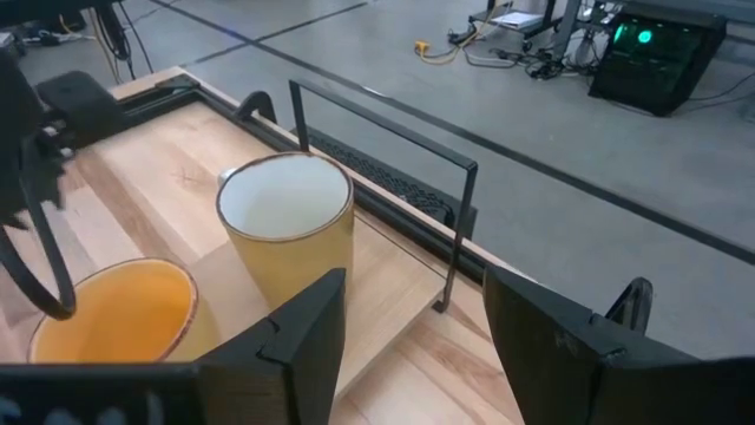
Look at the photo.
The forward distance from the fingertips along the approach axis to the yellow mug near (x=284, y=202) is 155 millimeters.
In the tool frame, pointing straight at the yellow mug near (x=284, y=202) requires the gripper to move down.
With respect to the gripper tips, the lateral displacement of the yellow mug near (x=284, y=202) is 75 millimeters to the left.
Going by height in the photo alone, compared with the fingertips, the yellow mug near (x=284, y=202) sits higher.
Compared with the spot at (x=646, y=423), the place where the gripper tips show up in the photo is higher.
